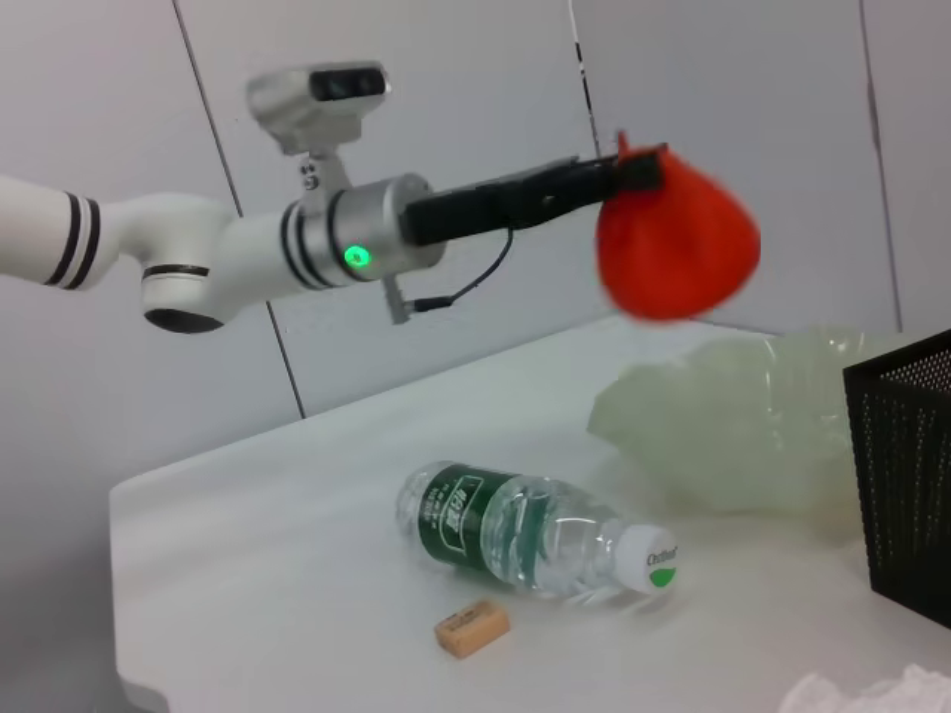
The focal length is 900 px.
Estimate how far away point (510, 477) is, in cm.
50.3
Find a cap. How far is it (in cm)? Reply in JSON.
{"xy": [645, 550], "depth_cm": 42.8}
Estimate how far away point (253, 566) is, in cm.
61.0
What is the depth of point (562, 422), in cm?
74.6
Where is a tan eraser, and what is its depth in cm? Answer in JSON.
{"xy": [473, 627], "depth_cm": 45.0}
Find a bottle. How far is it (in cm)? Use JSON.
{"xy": [537, 534], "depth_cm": 46.4}
